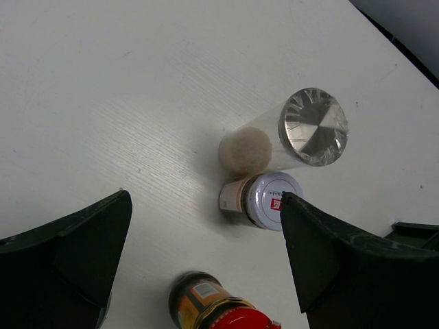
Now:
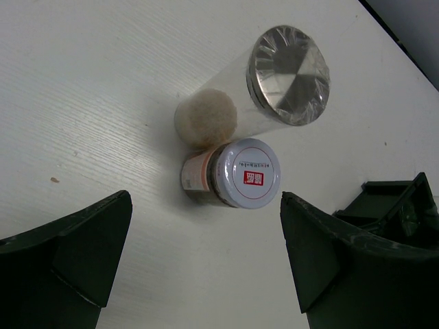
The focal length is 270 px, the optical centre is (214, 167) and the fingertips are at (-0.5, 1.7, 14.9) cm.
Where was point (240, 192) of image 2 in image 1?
[267, 215]
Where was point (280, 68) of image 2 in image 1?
[305, 120]
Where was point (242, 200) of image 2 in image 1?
[268, 222]
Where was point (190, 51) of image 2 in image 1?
[237, 93]
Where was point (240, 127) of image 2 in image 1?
[272, 161]
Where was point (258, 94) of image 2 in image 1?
[286, 139]
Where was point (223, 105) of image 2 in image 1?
[261, 141]
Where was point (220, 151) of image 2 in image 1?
[254, 179]
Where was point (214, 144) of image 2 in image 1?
[249, 173]
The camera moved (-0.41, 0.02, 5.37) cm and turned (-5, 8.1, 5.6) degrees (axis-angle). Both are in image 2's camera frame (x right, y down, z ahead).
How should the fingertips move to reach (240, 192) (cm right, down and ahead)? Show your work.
Same point in image 1: (267, 215)
Lens distortion: small
With the camera's turn undone = (267, 215) rotated by (5, -8.1, -5.6) degrees = (231, 187)
Disparity in x = 231 - 240 = -9 px, too small to triangulate
Estimated depth ≈ 22.2 cm
Right of the camera = (x - centre x) * depth / focal length = (240 - 214) * 22.2 / 270 = 2.1 cm
Down from the camera = (y - centre y) * depth / focal length = (192 - 167) * 22.2 / 270 = 2.1 cm
From the fingertips = (right, down, depth) - fingertips = (2.1, 2.1, 22.2) - (-0.5, 1.7, 14.9) = (2.6, 0.4, 7.3) cm
Between the fingers? no
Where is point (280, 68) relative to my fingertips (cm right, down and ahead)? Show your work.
Same point in image 1: (305, 120)
Lens distortion: small
With the camera's turn undone = (305, 120) rotated by (5, -8.1, -5.6) degrees = (260, 91)
Disparity in y = 91 - 68 = 23 px
Pixels from centre = 91 - 167 = -76 px
Depth = (focal length * move down - pixels from centre * move ahead) / disparity = (270 * 0.02 - (-76) * 5.37) / 23 = (5.4 - (-408.12)) / 23 = 413.52 / 23 = 18.0 cm
Right of the camera = (x - centre x) * depth / focal length = (280 - 214) * 18.0 / 270 = 4.4 cm
Down from the camera = (y - centre y) * depth / focal length = (68 - 167) * 18.0 / 270 = -6.6 cm
From the fingertips = (right, down, depth) - fingertips = (4.4, -6.6, 18.0) - (-0.5, 1.7, 14.9) = (4.9, -8.3, 3.1) cm
Between the fingers? no
